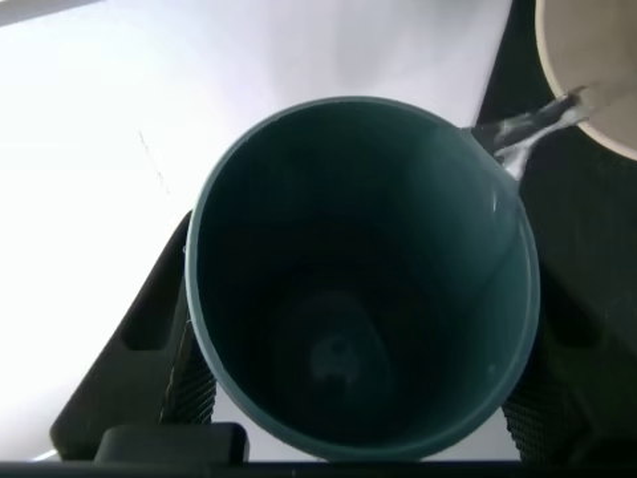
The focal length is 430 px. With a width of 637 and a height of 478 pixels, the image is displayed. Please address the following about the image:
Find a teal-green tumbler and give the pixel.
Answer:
(360,279)

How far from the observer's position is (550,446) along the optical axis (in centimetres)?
7.8

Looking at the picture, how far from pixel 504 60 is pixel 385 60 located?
0.08 m

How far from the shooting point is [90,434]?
0.07 meters

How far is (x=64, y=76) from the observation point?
23.5cm

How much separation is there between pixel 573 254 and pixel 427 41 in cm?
17.3

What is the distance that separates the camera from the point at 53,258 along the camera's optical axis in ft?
1.01

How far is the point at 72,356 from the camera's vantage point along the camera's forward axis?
0.38 metres

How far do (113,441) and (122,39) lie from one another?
0.23 meters

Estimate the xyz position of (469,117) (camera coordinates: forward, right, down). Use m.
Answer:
(0.329, 0.114, -0.092)

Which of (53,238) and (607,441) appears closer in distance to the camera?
(607,441)

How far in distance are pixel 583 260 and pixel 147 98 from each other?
0.30m

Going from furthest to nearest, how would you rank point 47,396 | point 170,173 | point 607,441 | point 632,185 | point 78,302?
1. point 47,396
2. point 78,302
3. point 170,173
4. point 632,185
5. point 607,441

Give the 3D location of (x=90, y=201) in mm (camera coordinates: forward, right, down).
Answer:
(287, -156, -26)

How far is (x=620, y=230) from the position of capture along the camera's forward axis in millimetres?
257

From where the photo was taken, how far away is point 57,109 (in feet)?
0.81

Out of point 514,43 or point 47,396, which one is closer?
point 514,43

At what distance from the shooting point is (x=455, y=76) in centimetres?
30.3
